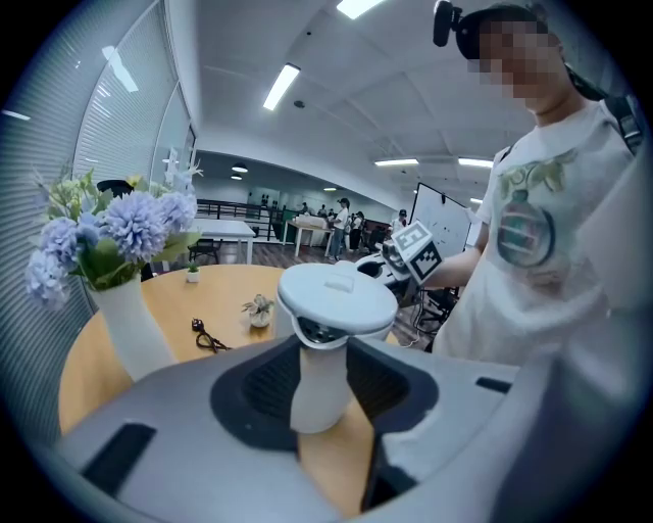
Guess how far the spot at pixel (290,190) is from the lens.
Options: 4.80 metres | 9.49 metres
4.80 metres
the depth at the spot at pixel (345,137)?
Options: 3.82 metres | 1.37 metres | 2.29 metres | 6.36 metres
3.82 metres
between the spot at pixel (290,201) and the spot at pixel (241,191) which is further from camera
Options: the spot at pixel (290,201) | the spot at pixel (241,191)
the spot at pixel (290,201)
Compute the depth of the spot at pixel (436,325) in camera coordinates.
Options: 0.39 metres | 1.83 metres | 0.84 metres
1.83 metres
